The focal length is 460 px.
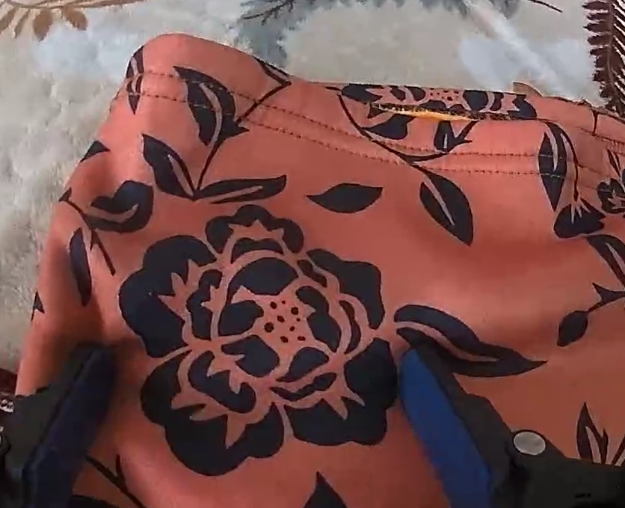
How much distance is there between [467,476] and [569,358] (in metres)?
0.066

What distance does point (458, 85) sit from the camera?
204 mm

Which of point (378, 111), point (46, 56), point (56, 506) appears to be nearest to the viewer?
point (56, 506)

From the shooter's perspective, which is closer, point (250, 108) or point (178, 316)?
point (178, 316)

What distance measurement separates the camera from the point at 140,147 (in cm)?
12.0

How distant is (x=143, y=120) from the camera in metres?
0.122

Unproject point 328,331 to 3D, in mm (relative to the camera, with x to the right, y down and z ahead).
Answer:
(4, 20, 115)

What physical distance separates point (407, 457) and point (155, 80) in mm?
127

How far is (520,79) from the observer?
0.212m

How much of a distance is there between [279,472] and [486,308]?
71mm

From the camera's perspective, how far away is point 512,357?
0.121 m

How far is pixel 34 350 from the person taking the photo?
0.097 meters

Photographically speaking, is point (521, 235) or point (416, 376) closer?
point (416, 376)

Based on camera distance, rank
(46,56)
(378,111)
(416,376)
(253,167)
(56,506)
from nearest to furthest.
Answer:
(56,506)
(416,376)
(253,167)
(378,111)
(46,56)

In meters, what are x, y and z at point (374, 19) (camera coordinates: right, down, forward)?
(0.036, -0.122, 0.218)

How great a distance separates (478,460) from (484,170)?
0.346 ft

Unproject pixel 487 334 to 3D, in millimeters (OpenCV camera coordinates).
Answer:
(49, 23, 121)

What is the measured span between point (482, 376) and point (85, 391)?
0.100 meters

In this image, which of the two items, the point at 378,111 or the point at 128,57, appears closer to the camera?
the point at 378,111

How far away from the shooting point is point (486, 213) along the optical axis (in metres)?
0.144

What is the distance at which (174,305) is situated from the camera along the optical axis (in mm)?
109

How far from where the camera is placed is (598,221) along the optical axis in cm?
14.9

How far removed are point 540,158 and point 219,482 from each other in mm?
152
